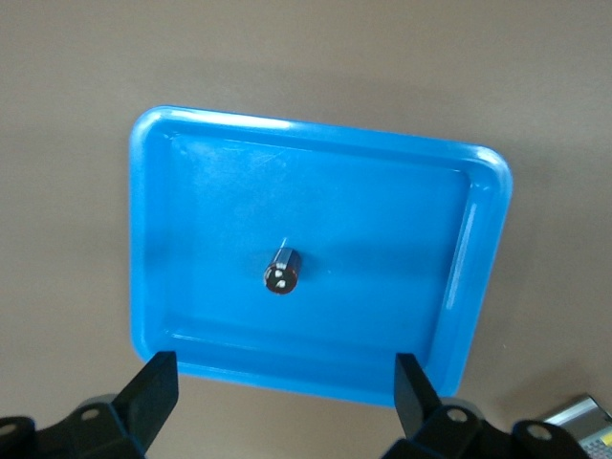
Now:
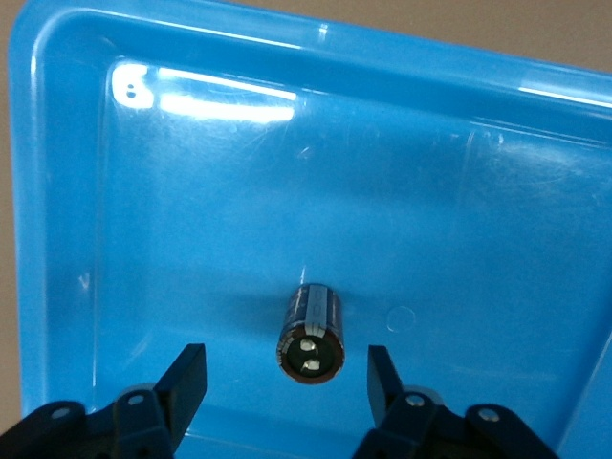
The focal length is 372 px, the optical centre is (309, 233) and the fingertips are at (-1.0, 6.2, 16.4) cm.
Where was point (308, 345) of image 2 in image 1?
[279, 273]
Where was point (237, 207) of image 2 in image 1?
[242, 208]
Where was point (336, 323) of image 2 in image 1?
[293, 264]
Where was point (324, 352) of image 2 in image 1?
[287, 277]
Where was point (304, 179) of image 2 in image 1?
[277, 192]
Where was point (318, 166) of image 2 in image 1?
[285, 185]
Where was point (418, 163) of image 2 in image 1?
[341, 181]
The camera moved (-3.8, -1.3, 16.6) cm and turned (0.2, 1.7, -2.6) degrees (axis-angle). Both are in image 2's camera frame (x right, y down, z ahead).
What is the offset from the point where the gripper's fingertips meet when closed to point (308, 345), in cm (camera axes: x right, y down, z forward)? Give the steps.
Match in image 1: (279, 273)
Lens distortion: small
With the camera's turn undone = (279, 273) rotated by (-0.2, -1.7, 2.6) degrees = (266, 273)
Shift in y = 273 - 345 = -72 px
Pixels from centre = 273 - 233 = 40 px
Depth = (focal length · move down - pixels from centre · move ahead) / shift = (372 · (-1.3) - 40 · 16.6) / (-72) = (-483.6 - 664) / (-72) = -1147.6 / (-72) = 15.9 cm
Right of the camera = (x - centre x) · depth / focal length = (308 - 309) · 15.9 / 372 = 0.0 cm
Down from the camera = (y - centre y) · depth / focal length = (345 - 233) · 15.9 / 372 = 4.8 cm
From the fingertips = (right, down, depth) - fingertips = (0.0, 4.8, 15.9) - (-1.0, 6.2, 16.4) = (1.0, -1.4, -0.5) cm
Would closing now pinch that exact spot? maybe
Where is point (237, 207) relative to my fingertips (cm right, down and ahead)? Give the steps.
Match in image 1: (242, 208)
Lens distortion: small
With the camera's turn undone = (242, 208) rotated by (-0.2, -1.7, 2.6) degrees = (232, 206)
Shift in x = 232 - 237 = -5 px, too small to triangulate
Estimated depth ≈ 19.5 cm
Right of the camera = (x - centre x) · depth / focal length = (237 - 309) · 19.5 / 372 = -3.8 cm
Down from the camera = (y - centre y) · depth / focal length = (207 - 233) · 19.5 / 372 = -1.4 cm
From the fingertips = (right, down, depth) - fingertips = (-3.8, -1.4, 19.5) - (-1.0, 6.2, 16.4) = (-2.8, -7.6, 3.1) cm
Would closing now pinch that exact spot? no
